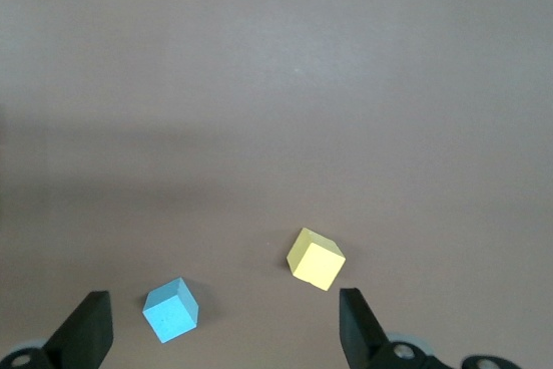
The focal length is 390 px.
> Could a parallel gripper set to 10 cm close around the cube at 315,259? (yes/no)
yes
